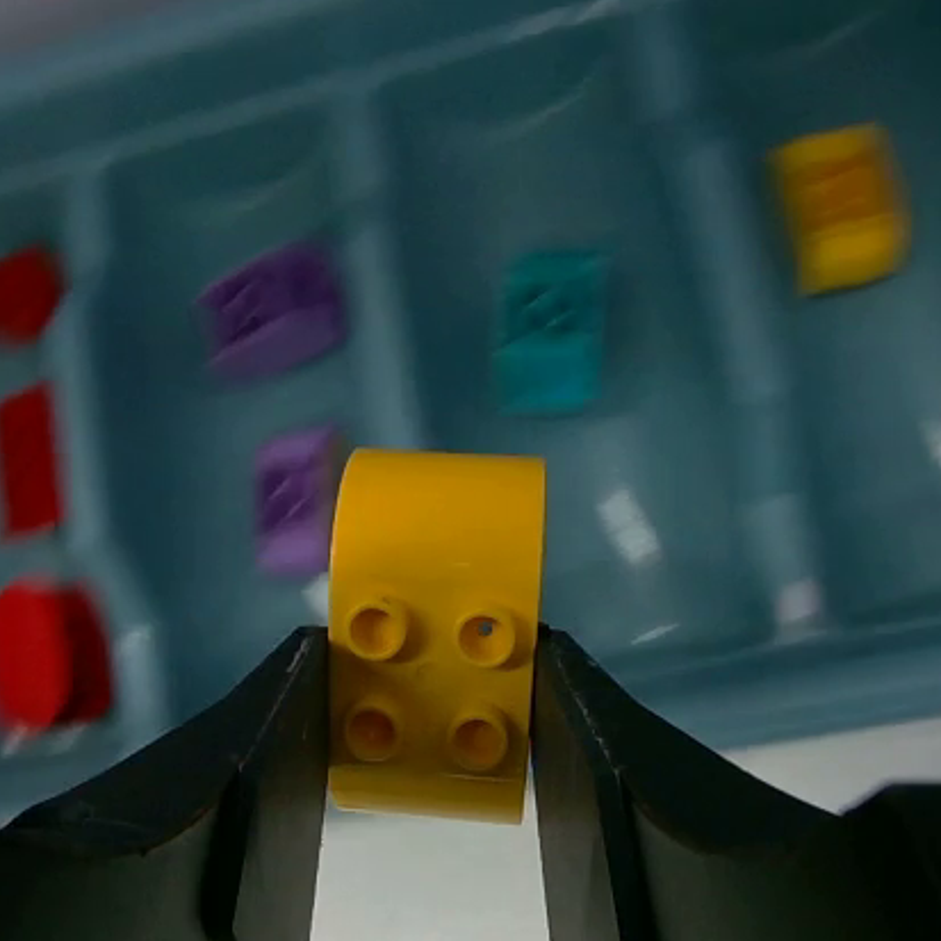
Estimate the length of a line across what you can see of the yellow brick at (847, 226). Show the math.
Physical size ≈ 5.9 cm
Edges: (828, 134), (860, 283)
Size in the image = √((860 - 828)² + (283 - 134)²) = 152 px
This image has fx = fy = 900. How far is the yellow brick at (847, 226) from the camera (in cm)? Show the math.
Distance = focal length · physical size / size in the image = 900 · 5.9 / 152 = 34.9 cm
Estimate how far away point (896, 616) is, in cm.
32.4
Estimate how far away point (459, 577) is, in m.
0.131
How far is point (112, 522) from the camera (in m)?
0.332
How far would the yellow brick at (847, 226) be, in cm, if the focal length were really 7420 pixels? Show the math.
Distance = focal length · physical size / size in the image = 7420 · 5.9 / 152 = 288.0 cm
